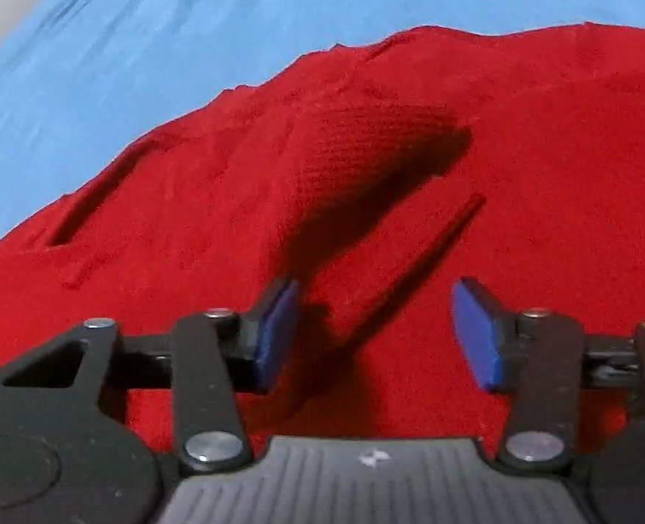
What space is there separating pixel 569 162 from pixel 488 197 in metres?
0.029

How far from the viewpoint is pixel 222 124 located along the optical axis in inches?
10.78

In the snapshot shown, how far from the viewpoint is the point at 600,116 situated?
0.162 metres

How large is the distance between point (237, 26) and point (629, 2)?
0.266m

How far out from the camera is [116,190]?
28.5cm

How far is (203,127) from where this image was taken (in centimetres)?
28.1

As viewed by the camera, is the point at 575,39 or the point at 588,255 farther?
the point at 575,39

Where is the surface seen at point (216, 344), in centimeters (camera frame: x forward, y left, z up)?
(9.2, 1.8, -1.4)

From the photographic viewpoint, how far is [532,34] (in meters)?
0.201

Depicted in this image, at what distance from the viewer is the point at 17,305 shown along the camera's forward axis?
0.255m

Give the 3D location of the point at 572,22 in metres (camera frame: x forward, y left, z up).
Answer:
(0.206, -0.110, 0.103)

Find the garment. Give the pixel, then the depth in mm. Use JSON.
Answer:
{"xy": [548, 163], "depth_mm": 164}

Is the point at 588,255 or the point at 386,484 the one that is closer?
the point at 386,484

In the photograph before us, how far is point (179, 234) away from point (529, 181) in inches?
5.73

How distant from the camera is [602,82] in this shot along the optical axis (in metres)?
0.168

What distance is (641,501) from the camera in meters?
0.047

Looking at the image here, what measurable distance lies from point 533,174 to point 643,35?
83 millimetres

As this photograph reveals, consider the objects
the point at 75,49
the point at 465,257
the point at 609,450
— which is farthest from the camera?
the point at 75,49
